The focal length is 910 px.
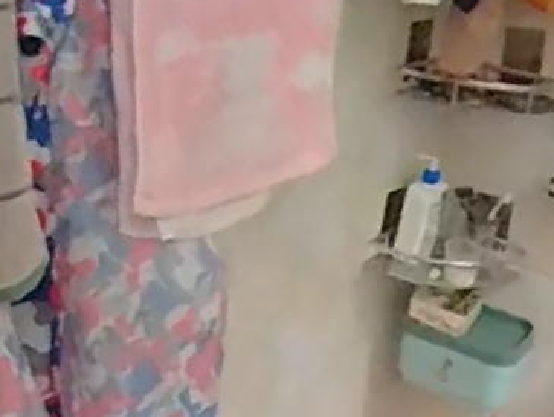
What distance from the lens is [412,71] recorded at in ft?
4.28

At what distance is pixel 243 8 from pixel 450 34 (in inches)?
20.09

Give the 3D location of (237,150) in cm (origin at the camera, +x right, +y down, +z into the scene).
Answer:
(-3.7, -5.5, 88.1)

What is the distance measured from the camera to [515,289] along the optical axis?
149.4 centimetres

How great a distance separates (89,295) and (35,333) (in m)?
0.07

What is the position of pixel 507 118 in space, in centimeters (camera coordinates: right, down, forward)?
(34.3, -13.4, 134.0)

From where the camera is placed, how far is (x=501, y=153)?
54.13 inches

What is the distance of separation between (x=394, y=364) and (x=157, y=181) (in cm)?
88.3

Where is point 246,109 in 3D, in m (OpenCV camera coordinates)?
(-0.028, -0.094, 0.869)

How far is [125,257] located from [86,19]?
0.684ft

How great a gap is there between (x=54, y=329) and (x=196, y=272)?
0.472 feet

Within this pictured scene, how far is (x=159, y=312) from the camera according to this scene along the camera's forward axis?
0.85 meters

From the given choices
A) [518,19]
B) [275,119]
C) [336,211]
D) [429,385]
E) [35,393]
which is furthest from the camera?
[429,385]

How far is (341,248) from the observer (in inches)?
58.33

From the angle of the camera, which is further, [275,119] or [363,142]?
[363,142]

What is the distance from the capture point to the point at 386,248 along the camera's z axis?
145.9 centimetres

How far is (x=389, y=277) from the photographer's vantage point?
149.0 centimetres

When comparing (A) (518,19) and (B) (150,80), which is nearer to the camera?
(B) (150,80)

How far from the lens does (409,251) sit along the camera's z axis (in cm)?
146.4

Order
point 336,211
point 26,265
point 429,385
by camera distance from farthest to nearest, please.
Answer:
point 429,385 → point 336,211 → point 26,265

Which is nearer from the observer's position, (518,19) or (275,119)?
(275,119)

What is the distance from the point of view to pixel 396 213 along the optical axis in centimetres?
144.5

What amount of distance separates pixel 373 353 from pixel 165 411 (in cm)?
78.3
